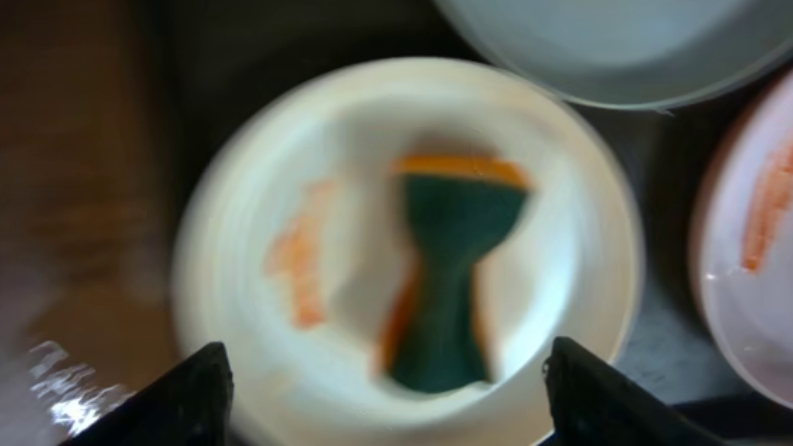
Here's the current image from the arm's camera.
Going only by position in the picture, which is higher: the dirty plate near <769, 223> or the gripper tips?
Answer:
In the picture, the dirty plate near <769, 223> appears higher than the gripper tips.
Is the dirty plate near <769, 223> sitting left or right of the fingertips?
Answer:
From what I can see, right.
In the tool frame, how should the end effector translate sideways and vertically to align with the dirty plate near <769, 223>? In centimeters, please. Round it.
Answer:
You'd move 18 cm right and 3 cm down.
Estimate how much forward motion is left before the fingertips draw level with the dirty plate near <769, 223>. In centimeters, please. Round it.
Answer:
Around 12 cm to go.
